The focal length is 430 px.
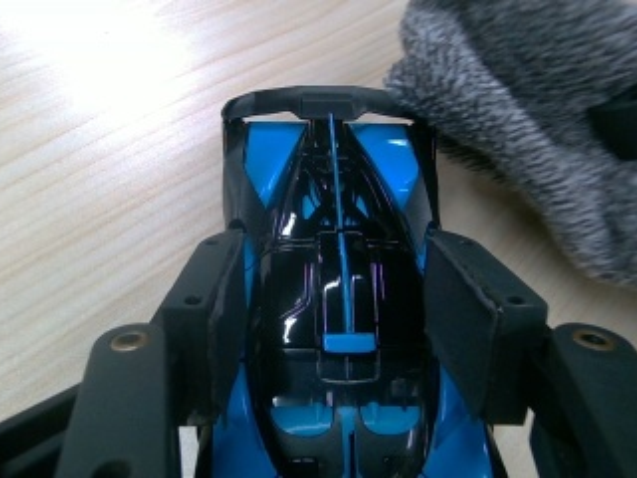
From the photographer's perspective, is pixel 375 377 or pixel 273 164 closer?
pixel 375 377

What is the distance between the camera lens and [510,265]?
0.152 metres

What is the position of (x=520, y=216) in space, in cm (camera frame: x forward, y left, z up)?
(16.4, -7.5, 0.8)

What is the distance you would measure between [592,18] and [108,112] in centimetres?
16.9

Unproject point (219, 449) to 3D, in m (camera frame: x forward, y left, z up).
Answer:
(0.078, 0.018, -0.039)

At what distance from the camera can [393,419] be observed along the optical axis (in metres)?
0.084

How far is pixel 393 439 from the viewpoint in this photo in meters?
0.082

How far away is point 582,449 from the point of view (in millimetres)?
54

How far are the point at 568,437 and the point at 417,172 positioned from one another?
76 millimetres

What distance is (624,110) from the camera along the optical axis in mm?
118

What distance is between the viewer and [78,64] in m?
0.191

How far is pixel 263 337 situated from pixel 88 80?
6.35 inches

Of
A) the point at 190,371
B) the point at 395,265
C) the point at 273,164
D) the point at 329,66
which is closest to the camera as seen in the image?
the point at 190,371

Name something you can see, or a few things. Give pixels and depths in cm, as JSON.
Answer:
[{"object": "cloth", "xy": [568, 128], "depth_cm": 12.7}]

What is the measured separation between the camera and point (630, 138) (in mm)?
123

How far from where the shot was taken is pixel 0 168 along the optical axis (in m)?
0.155

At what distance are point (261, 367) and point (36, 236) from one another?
0.343ft

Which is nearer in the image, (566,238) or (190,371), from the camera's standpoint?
(190,371)
